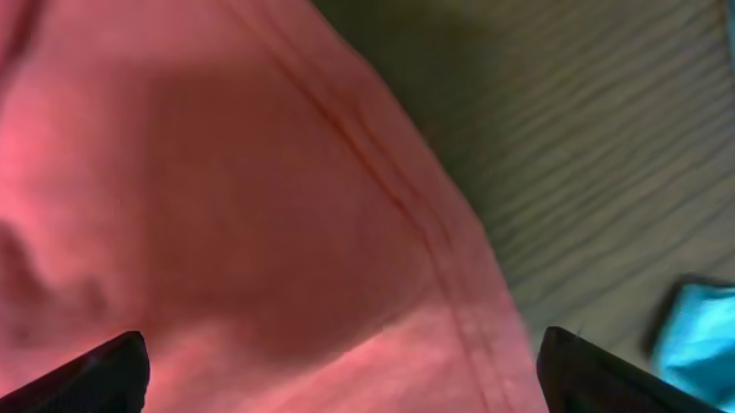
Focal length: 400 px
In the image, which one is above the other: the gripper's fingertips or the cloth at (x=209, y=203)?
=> In the image, the cloth at (x=209, y=203) is above the gripper's fingertips.
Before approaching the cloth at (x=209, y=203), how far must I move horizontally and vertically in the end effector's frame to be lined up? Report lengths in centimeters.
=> Move 3.9 cm to the left and 2.6 cm up.
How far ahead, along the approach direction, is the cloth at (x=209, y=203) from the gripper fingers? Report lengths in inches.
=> 1.5 in ahead.
